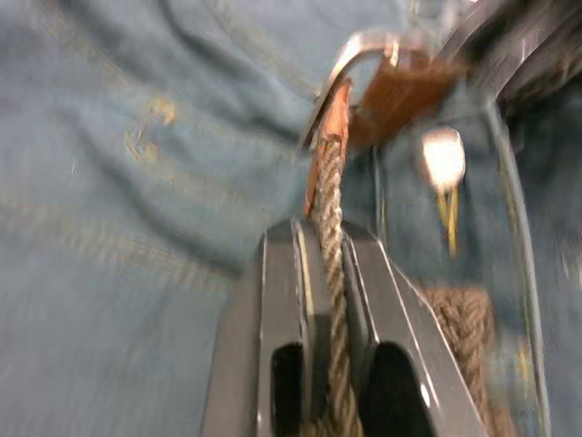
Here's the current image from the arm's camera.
Query: The spot at (109,25) and the spot at (59,369): which one is nearer to the camera?
Result: spot at (59,369)
Query: Which sits further from the lens, the spot at (9,251) or the spot at (286,287)?
Result: spot at (9,251)
Query: At what distance from the camera does the spot at (159,409) appear? (in centimeters) Leave out the unit.
Result: 11.6
Query: How far does the camera sit from the spot at (61,32)? (in centimeters) Leave out the unit.
Result: 21.5
Query: Checking: how far is the spot at (559,367) from the spot at (109,25)? (in centimeters) Leave out the unit.
Result: 29.7
